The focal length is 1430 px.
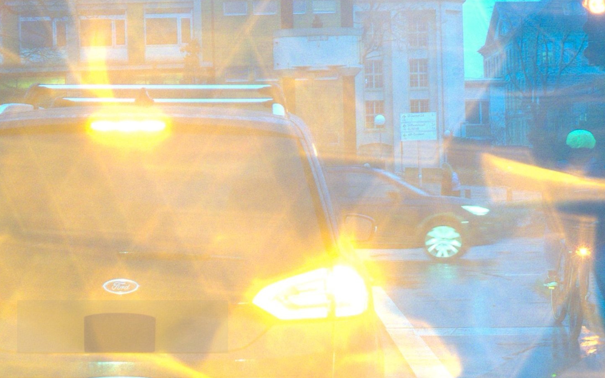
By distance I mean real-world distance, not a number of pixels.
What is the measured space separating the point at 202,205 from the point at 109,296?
0.43 meters

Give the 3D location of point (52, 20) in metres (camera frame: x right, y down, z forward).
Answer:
(-2.24, -1.50, 12.79)

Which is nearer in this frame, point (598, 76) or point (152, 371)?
point (152, 371)

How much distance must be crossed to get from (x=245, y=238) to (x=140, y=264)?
1.23 feet

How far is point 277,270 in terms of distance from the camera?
4746mm

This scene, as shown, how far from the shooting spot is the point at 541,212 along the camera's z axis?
1259cm

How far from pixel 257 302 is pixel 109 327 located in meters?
0.50

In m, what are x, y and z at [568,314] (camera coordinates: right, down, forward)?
(2.33, 1.10, 12.55)

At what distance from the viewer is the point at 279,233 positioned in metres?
4.78

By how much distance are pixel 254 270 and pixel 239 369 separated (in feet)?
1.09

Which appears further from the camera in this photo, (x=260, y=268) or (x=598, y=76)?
(x=598, y=76)

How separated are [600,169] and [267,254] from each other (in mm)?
8188

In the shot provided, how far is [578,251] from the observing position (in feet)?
41.2

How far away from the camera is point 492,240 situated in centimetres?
1260

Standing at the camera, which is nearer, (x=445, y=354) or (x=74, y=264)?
(x=74, y=264)

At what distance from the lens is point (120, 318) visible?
4715 mm

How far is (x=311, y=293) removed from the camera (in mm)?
4795

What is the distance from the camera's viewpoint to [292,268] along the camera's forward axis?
15.8ft

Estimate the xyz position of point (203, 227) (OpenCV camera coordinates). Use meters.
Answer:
(-0.33, 0.13, 4.76)

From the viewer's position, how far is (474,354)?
12.5 meters

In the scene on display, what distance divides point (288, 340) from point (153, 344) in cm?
45
